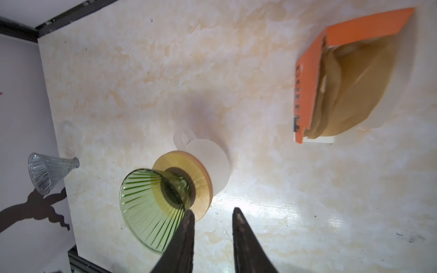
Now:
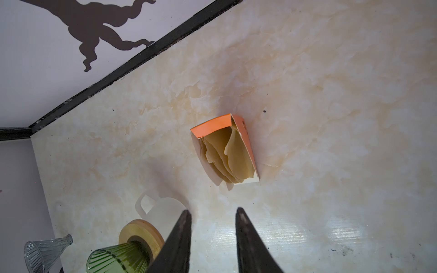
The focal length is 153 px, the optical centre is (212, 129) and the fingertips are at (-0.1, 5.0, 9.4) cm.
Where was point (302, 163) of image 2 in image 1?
[402, 132]
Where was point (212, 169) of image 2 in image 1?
[312, 105]
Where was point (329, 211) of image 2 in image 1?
[414, 193]
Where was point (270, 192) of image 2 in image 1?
[341, 158]
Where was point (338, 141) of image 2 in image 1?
out of view
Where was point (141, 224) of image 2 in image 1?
[187, 156]
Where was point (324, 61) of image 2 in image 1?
out of view
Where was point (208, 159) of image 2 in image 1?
[322, 87]
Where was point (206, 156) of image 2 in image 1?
[322, 83]
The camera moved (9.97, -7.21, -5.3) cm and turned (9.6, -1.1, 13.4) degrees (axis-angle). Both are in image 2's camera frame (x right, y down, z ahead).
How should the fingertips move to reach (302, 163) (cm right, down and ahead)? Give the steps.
In image 1: (402, 132)
Lens distortion: small
Without the rotation = (402, 132) rotated by (-9.6, 1.1, -13.4) degrees = (407, 112)
Disparity in x = 407 - 302 = 105 px
Pixels from centre = 407 - 212 = 195 px
Depth = (focal length * move right - pixels from centre * move ahead) / disparity = (153 * 9.97 - 195 * (-5.3)) / 105 = (1525.41 - (-1033.5)) / 105 = 2558.91 / 105 = 24.4 cm
Right of the camera ~ 14.4 cm
Down from the camera ~ 5.0 cm
Offset = (right, down, depth) - fingertips = (14.4, 5.0, 24.4) - (-0.1, 5.0, 9.4) = (14.5, 0.0, 15.0) cm
Between the fingers? no
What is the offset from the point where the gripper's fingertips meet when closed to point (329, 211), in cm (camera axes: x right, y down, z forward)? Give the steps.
In image 1: (414, 193)
Lens distortion: small
Without the rotation = (414, 193) rotated by (-9.6, 1.1, -13.4) degrees = (449, 172)
Disparity in x = 449 - 329 = 120 px
Pixels from centre = 449 - 212 = 237 px
Depth = (focal length * move right - pixels from centre * move ahead) / disparity = (153 * 9.97 - 237 * (-5.3)) / 120 = (1525.41 - (-1256.1)) / 120 = 2781.51 / 120 = 23.2 cm
Right of the camera ~ 17.8 cm
Down from the camera ~ 11.7 cm
Offset = (right, down, depth) - fingertips = (17.8, 11.7, 23.2) - (-0.1, 5.0, 9.4) = (17.9, 6.7, 13.8) cm
Between the fingers? no
